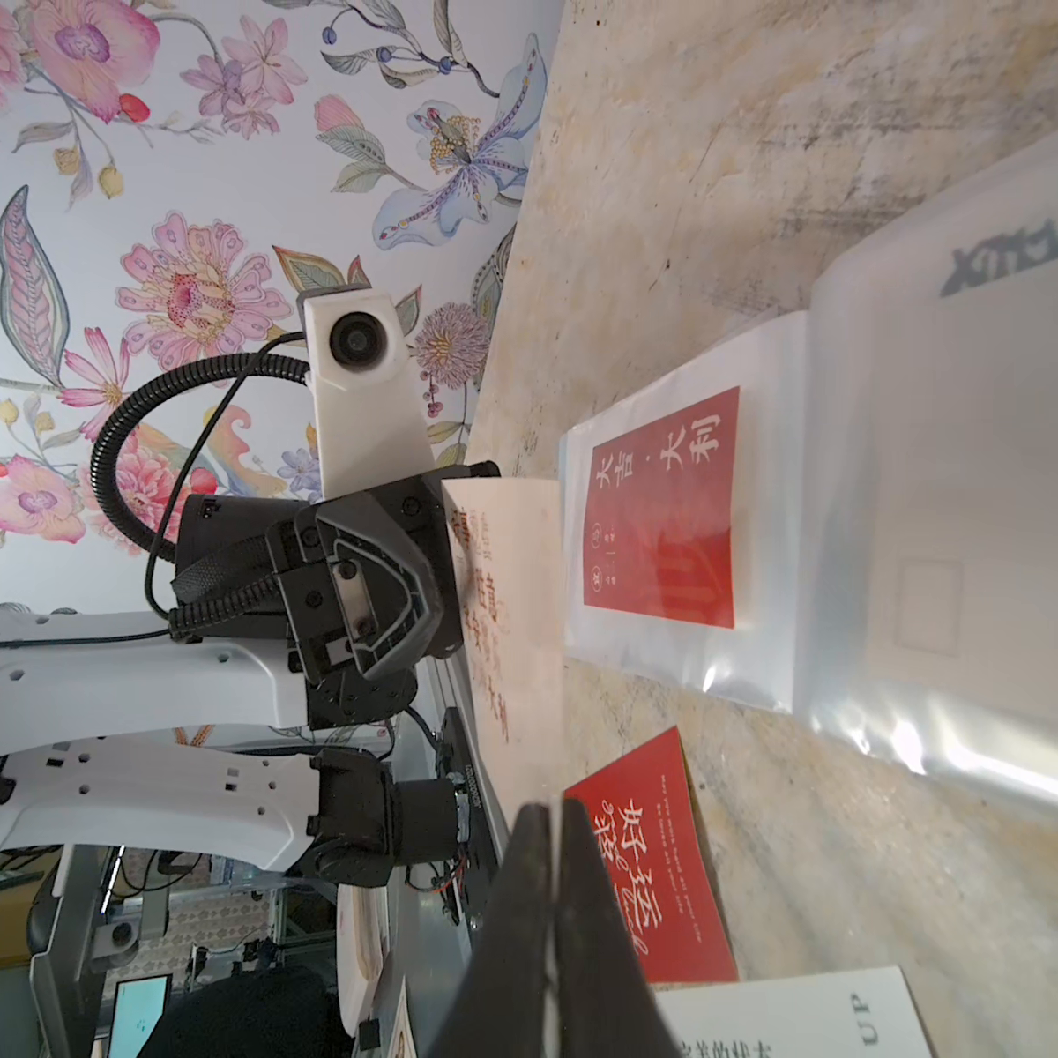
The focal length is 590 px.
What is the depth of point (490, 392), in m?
0.617
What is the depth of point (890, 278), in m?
0.166
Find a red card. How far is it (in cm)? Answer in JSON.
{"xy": [660, 479], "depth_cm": 29.5}
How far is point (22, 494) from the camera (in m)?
0.602
